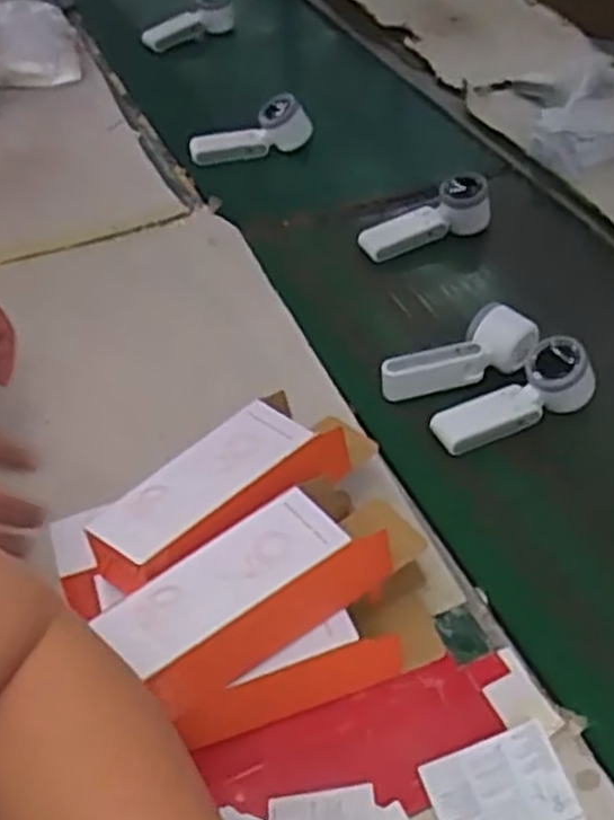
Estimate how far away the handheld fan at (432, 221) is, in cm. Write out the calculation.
Edges: (357, 237), (489, 197)
Physical size ≈ 16.5 cm
Size in the image = sqrt((489 - 357)^2 + (237 - 197)^2) = 138 px
Focal length ≈ 860 px
Distance from the camera = focal length * physical size / size in the image = 860 * 16.5 / 138 = 102.8 cm
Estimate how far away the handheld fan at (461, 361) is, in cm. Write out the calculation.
Edges: (387, 400), (533, 321)
Physical size ≈ 16.7 cm
Size in the image = sqrt((533 - 387)^2 + (400 - 321)^2) = 166 px
Distance from the camera = focal length * physical size / size in the image = 860 * 16.7 / 166 = 86.5 cm
